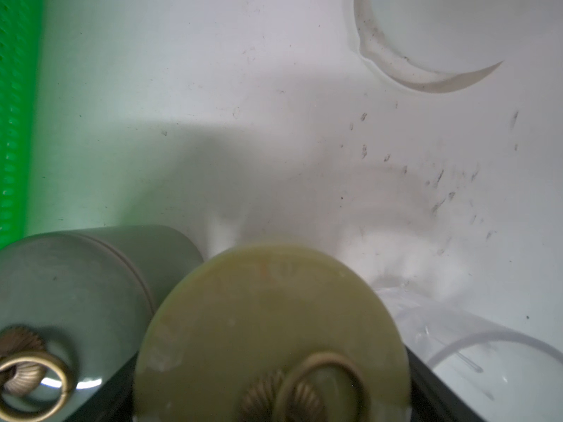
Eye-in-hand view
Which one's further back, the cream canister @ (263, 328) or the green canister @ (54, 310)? the green canister
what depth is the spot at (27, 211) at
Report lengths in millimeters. about 166 mm
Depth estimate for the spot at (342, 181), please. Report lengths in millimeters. about 181 mm
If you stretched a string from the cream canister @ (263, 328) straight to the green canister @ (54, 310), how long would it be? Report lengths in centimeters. about 7.9 cm
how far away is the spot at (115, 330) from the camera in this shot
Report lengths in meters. about 0.085 m
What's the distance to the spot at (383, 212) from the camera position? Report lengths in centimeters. about 18.3 cm
